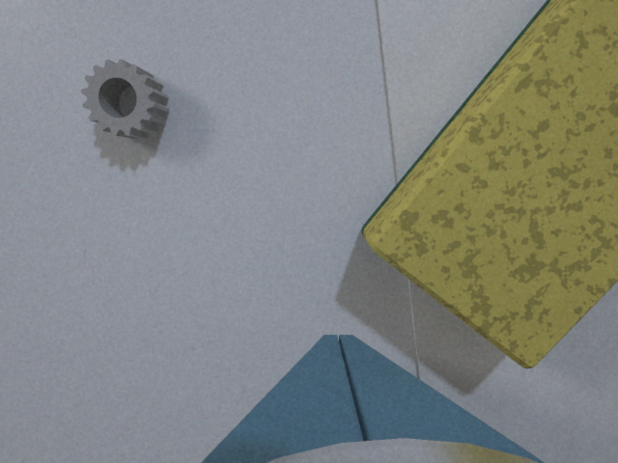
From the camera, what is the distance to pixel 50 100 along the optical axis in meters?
0.154

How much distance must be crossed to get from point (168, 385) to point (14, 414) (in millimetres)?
76

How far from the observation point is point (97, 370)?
0.173 m

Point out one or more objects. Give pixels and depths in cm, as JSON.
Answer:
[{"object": "gear", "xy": [109, 97], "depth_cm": 14.6}, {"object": "sponge", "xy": [519, 188], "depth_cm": 12.1}]

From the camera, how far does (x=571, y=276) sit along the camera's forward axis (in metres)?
0.125

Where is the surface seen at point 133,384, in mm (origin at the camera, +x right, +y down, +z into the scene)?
(-81, 70, 173)

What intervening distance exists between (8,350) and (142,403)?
6.6 cm

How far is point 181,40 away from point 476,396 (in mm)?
196

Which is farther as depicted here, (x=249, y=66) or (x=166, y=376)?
(x=166, y=376)

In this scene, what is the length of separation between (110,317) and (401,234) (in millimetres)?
132

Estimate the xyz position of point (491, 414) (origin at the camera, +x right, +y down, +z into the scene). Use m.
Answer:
(0.082, 0.082, 0.168)

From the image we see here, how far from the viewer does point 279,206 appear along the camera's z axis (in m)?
0.158

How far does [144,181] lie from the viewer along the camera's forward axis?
158 mm

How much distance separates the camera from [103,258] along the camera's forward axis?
0.164 m

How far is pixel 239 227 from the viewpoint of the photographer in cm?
16.0

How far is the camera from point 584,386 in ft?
0.541

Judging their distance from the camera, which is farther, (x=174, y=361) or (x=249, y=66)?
(x=174, y=361)
